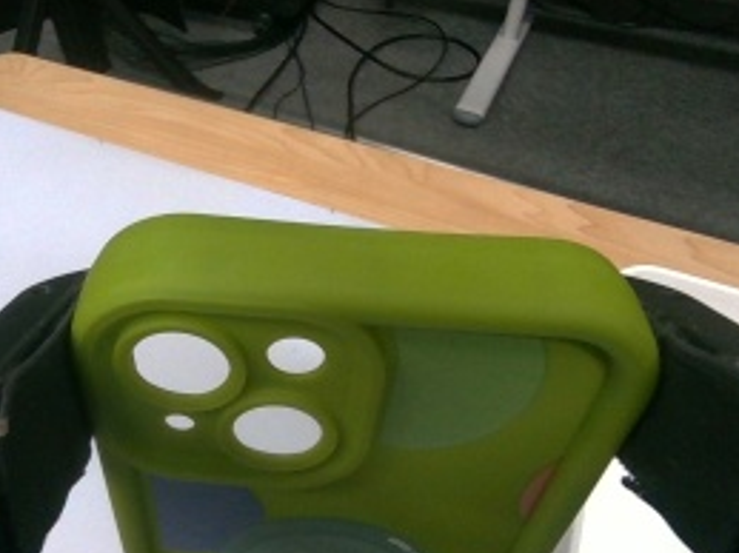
How far back from the lens is the point at (x=263, y=320) (cm)? Digits only.
7.1
Find the green phone case. Give the pixel, then the depth in cm. Not visible? Then just say "None".
(x=363, y=417), 7.9 cm
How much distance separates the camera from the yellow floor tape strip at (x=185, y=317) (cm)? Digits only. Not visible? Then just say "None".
None
Tell me the distance from the camera to the point at (x=246, y=1). [cm] Digits only.
159.4
